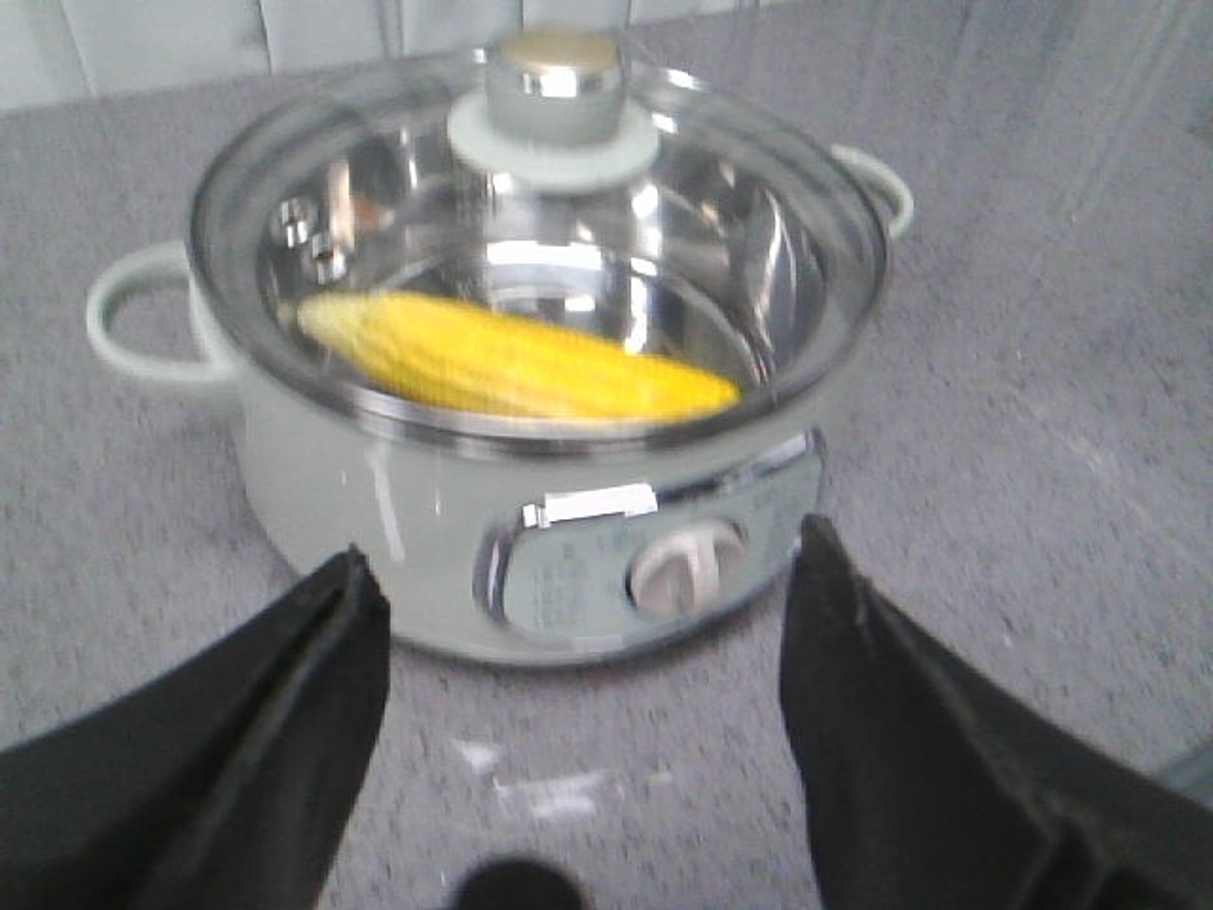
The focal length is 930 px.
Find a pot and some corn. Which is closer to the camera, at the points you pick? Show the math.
Pot: at (527, 179), depth: about 28.5 cm
Corn: at (444, 351), depth: about 33.5 cm
Compare the depths: 28.5 < 33.5
Closer: pot
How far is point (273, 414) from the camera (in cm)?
27.4
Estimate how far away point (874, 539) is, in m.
0.403
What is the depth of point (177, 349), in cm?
45.9
